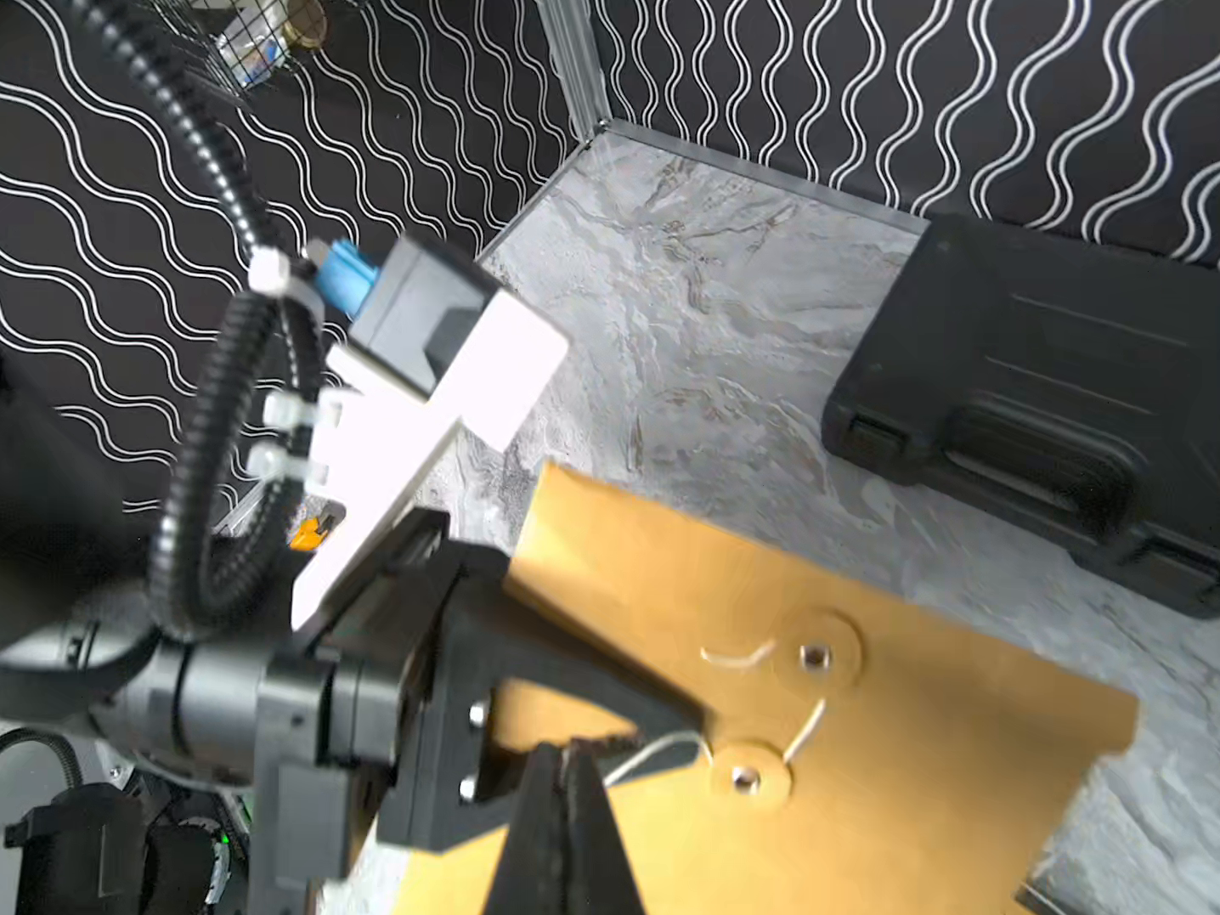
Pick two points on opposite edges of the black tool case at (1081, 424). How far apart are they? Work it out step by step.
Real size: about 18.8 cm
Opposite edges: (1044, 536), (1138, 254)
Size in the image = sqrt((1138 - 1044)^2 + (536 - 254)^2) = 297 px
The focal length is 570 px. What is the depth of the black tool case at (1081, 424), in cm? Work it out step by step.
Depth = focal length * real size / size in the image = 570 * 18.8 / 297 = 36.1 cm
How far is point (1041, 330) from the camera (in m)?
0.370
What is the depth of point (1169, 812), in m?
0.303
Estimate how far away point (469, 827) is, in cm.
15.3
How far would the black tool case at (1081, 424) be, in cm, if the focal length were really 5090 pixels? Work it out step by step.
Depth = focal length * real size / size in the image = 5090 * 18.8 / 297 = 322.2 cm
